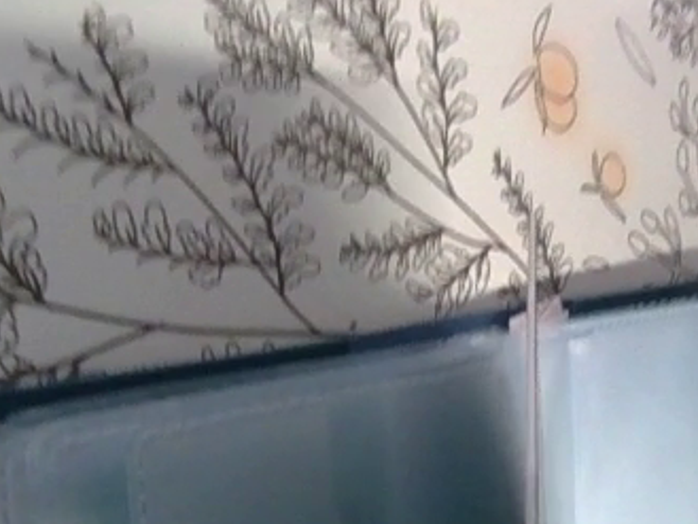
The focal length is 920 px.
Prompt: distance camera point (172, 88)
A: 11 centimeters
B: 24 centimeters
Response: A: 11 centimeters

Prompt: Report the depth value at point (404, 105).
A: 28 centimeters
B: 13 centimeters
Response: B: 13 centimeters

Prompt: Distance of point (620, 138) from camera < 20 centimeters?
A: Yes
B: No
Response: A: Yes

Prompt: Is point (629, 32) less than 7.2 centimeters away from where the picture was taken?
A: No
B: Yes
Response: A: No

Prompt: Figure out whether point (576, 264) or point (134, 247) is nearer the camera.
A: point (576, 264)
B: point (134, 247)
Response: B: point (134, 247)

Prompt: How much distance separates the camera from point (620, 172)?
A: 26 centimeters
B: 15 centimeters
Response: B: 15 centimeters

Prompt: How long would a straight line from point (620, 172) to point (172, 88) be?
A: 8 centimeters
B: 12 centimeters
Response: A: 8 centimeters

